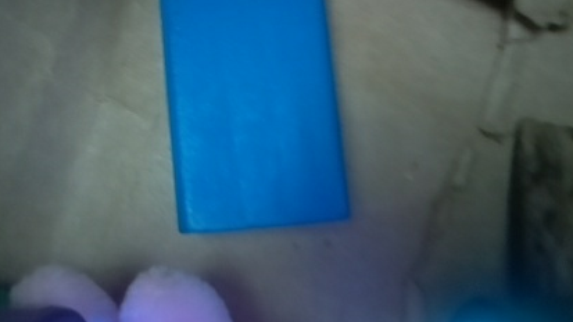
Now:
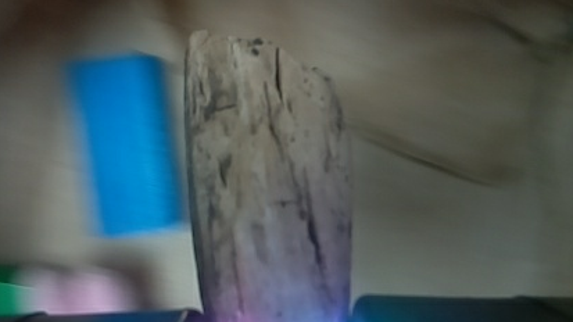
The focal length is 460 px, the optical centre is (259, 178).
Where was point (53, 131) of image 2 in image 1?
[110, 39]
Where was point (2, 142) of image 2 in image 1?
[14, 49]
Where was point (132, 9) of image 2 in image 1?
out of view
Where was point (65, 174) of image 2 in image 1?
[129, 119]
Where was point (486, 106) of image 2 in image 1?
out of view
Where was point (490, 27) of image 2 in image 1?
out of view
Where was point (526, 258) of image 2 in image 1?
out of view
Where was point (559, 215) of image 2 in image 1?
out of view
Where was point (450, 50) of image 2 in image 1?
out of view
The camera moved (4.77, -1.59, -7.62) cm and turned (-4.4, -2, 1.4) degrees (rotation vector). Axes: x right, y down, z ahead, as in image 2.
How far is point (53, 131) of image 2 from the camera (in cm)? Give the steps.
Match in image 1: (110, 39)
Lens distortion: small
Without the rotation = (110, 39) rotated by (4.4, 2, -1.4) degrees = (120, 5)
Disparity in y = 5 - 131 = -126 px
Pixels from centre = 5 - 178 = -173 px
Depth = (focal length * move down - pixels from centre * move ahead) / disparity = (460 * (-1.59) - (-173) * (-7.62)) / (-126) = (-731.4 - 1318.26) / (-126) = -2049.66 / (-126) = 16.3 cm
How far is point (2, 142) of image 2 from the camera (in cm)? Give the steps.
Match in image 1: (14, 49)
Lens distortion: too large to triangulate
Estimated depth ~ 15.8 cm
